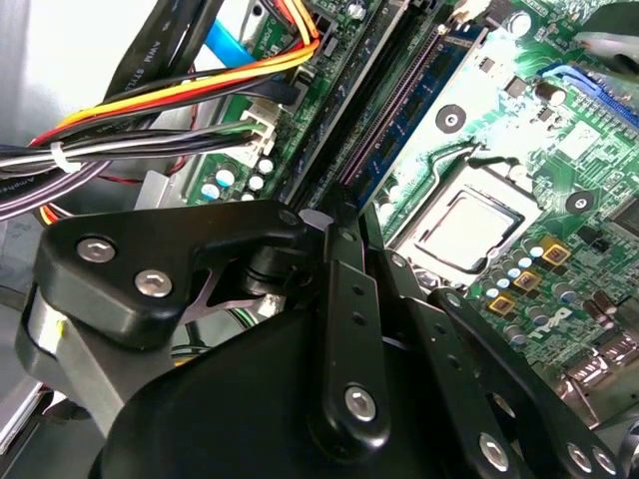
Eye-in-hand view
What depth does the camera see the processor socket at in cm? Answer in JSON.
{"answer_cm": 17.5}
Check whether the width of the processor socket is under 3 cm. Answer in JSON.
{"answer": false}
